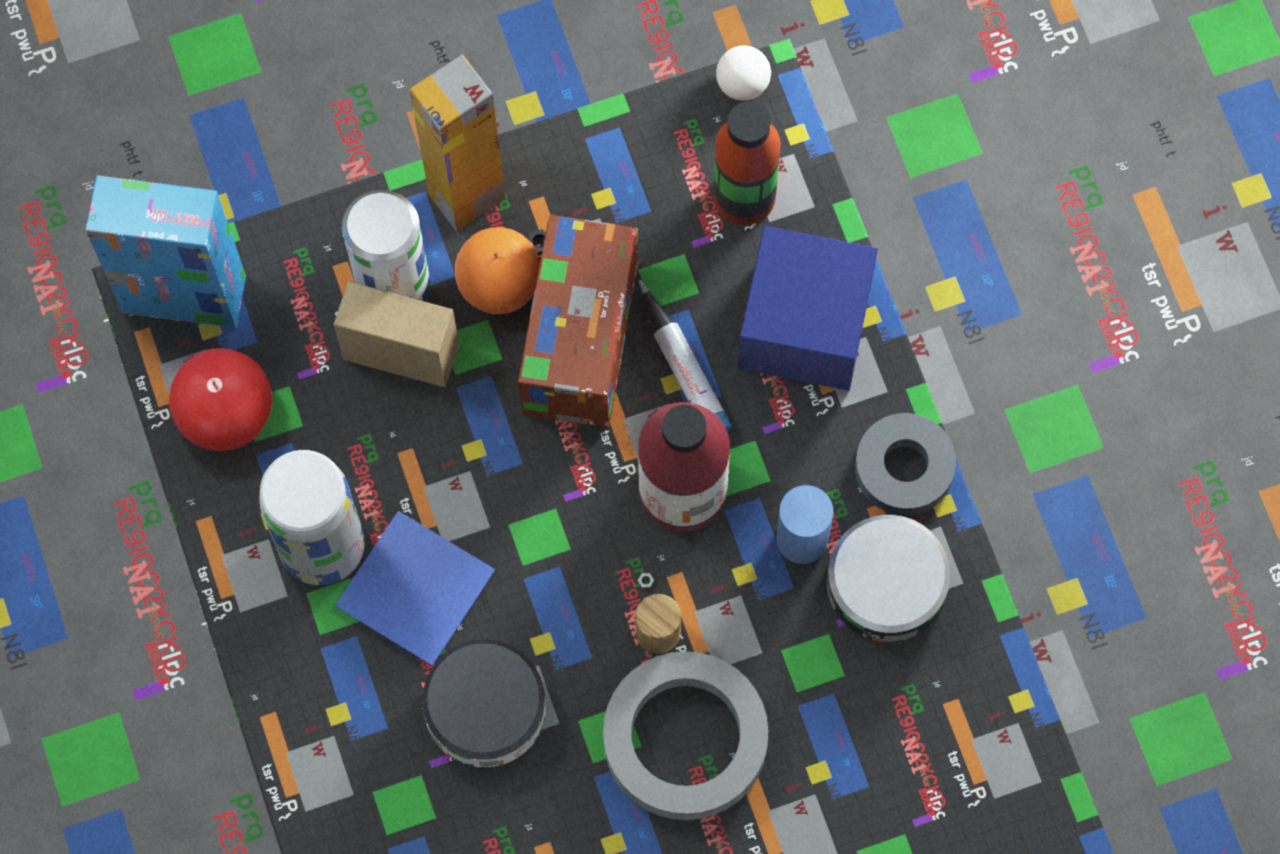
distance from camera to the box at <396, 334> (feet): 7.8
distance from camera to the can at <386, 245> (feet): 7.7
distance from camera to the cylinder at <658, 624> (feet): 7.7
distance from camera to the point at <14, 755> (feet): 10.5
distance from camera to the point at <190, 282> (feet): 7.8
